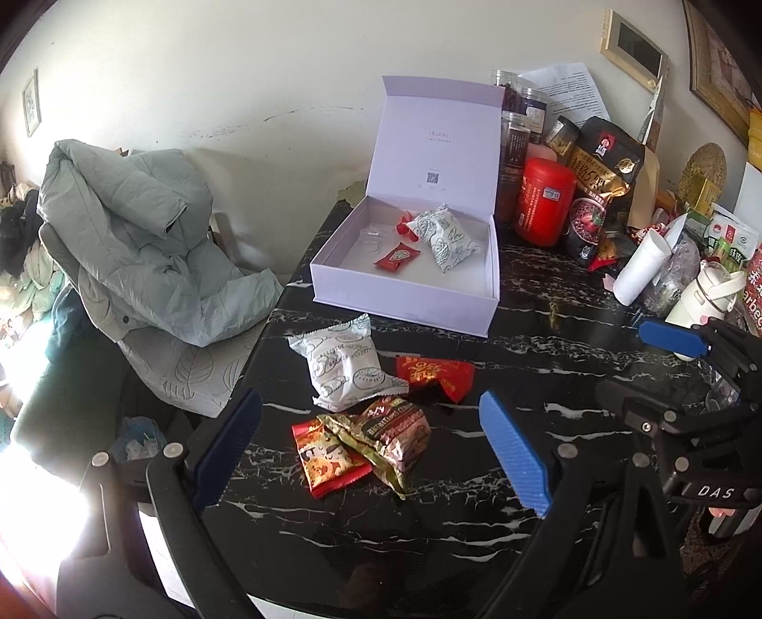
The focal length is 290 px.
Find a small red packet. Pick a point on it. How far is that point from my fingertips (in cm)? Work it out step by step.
Where the fingertips would meet: pixel (371, 381), depth ~ 13.1 cm
Small red packet: pixel (419, 370), depth ~ 27.6 cm
Ahead = object depth - fingertip depth = 27.6 - 13.1 = 14.5 cm
Right of the fingertips ~ 4.6 cm
Down from the fingertips ~ 2.9 cm
Distance = sqrt(ahead**2 + right**2 + down**2) = sqrt(14.5**2 + 4.6**2 + 2.9**2) = 15.5 cm
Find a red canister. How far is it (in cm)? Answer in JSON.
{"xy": [548, 183], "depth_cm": 39.9}
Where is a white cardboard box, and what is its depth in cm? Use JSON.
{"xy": [437, 144], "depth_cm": 45.4}
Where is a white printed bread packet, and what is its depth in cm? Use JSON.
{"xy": [437, 228], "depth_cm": 41.2}
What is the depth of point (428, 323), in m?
0.346
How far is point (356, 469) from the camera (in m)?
0.205
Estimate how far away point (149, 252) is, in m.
0.555
